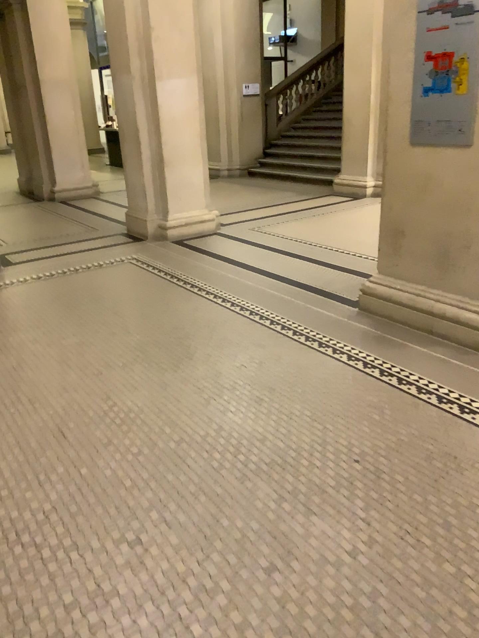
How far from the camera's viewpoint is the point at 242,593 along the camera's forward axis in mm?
1705

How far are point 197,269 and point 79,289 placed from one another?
1071 mm

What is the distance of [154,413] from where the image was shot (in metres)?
2.73

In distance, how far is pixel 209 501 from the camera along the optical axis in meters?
2.11

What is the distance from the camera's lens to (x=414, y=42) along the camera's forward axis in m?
3.15

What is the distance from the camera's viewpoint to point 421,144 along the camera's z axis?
3291mm

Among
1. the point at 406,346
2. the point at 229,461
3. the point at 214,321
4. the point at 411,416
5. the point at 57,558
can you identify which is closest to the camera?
the point at 57,558

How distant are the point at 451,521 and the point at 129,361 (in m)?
2.05

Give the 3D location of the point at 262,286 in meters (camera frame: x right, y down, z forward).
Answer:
(0.20, -0.21, 4.49)

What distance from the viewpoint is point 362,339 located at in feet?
11.4

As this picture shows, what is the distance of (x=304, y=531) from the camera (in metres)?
1.94

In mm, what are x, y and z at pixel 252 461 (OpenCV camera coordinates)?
(59, 655, 2332)

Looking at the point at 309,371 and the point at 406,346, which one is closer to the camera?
the point at 309,371

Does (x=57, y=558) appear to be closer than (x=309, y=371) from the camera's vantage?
Yes

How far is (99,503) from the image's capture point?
6.93 ft

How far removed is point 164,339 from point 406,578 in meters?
2.25

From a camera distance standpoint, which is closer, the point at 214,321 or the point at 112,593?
the point at 112,593

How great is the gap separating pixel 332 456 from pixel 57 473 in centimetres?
120

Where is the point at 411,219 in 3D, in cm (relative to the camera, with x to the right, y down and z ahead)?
(114, -61, 351)

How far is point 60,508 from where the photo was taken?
6.88 feet

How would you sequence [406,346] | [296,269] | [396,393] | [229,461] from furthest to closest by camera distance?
1. [296,269]
2. [406,346]
3. [396,393]
4. [229,461]

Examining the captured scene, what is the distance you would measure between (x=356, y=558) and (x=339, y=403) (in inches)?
39.6

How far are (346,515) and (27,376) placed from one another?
82.4 inches
